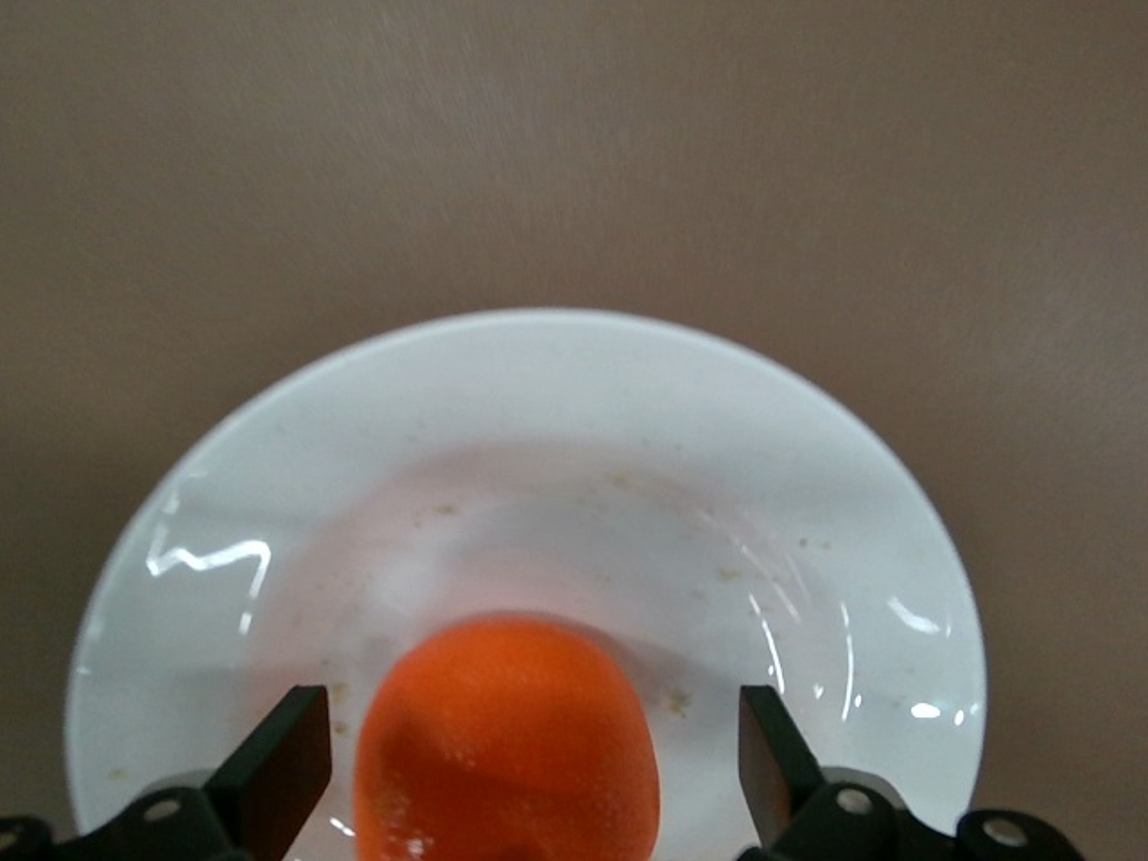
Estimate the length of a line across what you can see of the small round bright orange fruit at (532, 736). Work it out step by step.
True span ≈ 6.7 cm
Edges: (359, 736), (652, 736)
Span in pixels = 652 - 359 = 293 px
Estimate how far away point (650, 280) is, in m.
0.181
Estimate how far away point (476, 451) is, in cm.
17.1
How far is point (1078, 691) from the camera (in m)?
0.219
